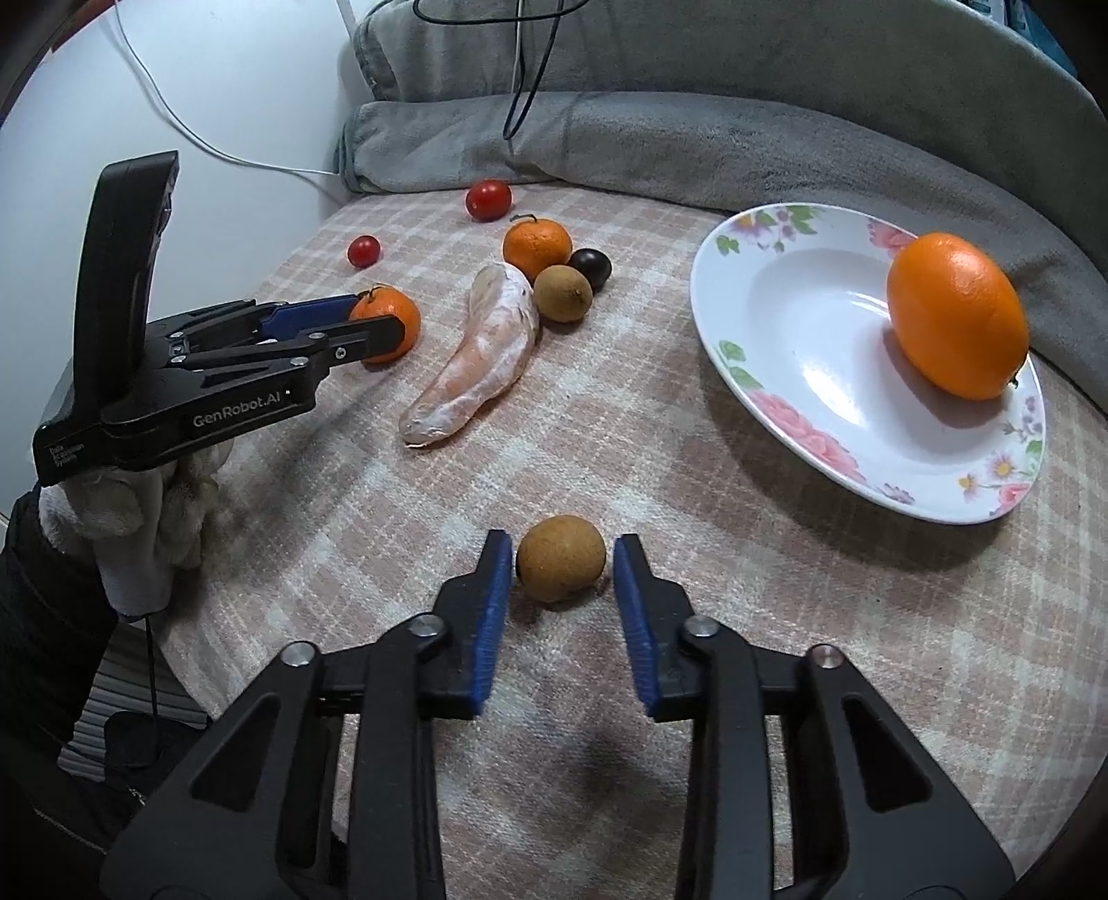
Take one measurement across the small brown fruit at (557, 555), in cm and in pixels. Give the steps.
True size: about 2.5 cm
Endpoints: (541, 521), (577, 595)
Size in the image = sqrt((577 - 541)^2 + (595 - 521)^2) = 82 px
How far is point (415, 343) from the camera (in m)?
0.215
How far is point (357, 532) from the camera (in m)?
0.156
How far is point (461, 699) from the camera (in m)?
0.061
